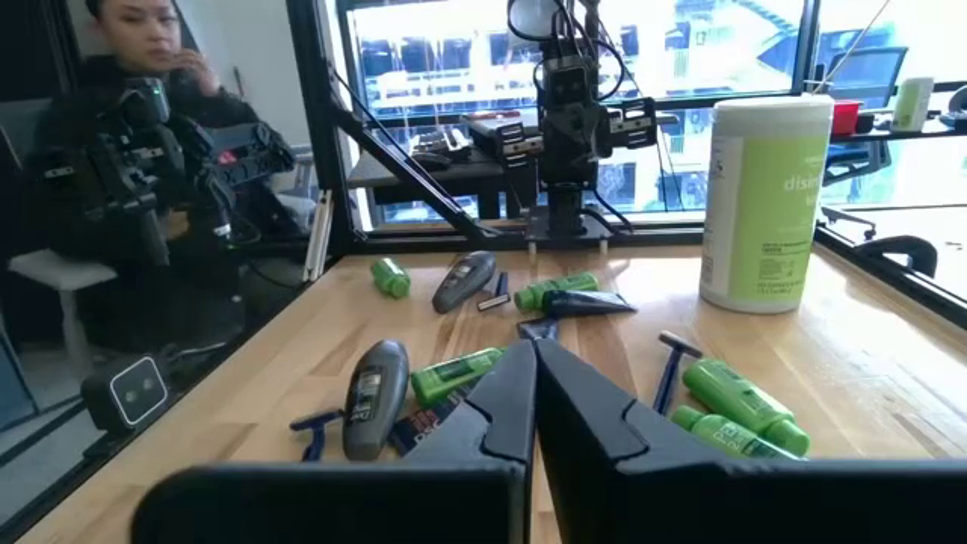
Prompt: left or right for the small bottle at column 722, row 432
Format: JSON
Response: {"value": "right"}

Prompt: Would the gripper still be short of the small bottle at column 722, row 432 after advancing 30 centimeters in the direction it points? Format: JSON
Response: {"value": false}

